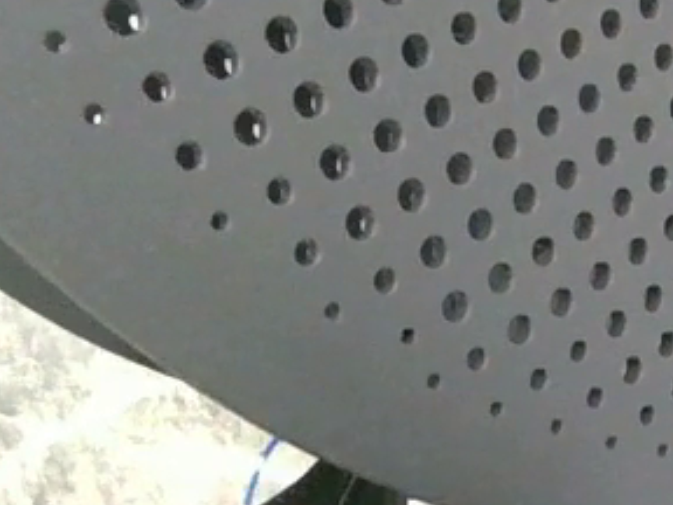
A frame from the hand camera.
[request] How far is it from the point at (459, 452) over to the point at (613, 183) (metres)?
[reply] 0.025
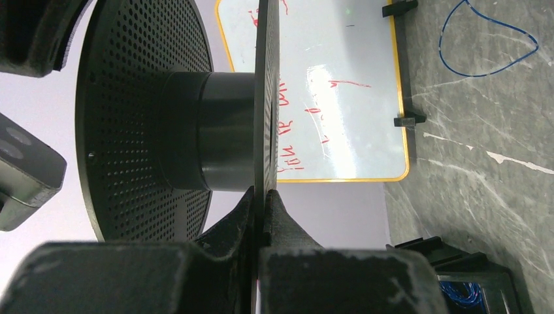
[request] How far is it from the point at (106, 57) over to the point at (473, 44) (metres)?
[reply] 0.331
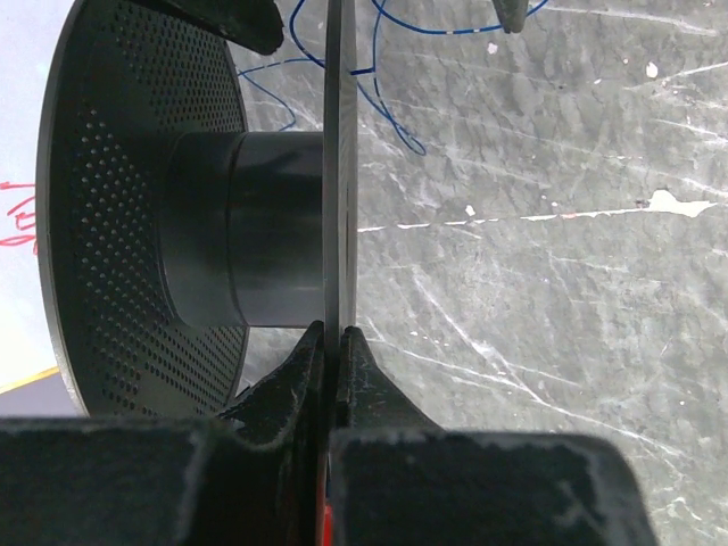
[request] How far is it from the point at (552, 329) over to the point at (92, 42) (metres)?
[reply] 0.351
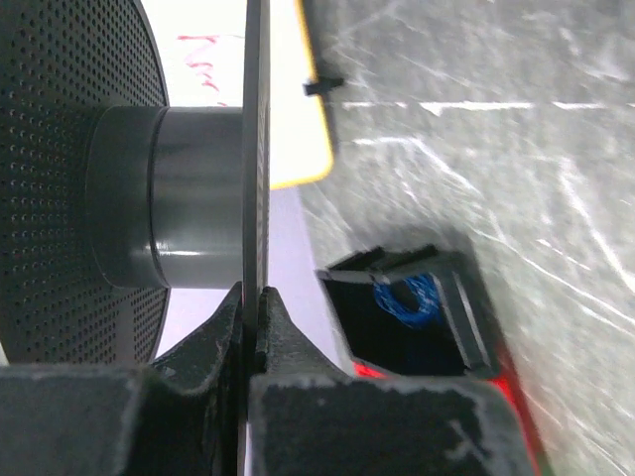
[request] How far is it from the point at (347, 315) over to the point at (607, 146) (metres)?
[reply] 0.319
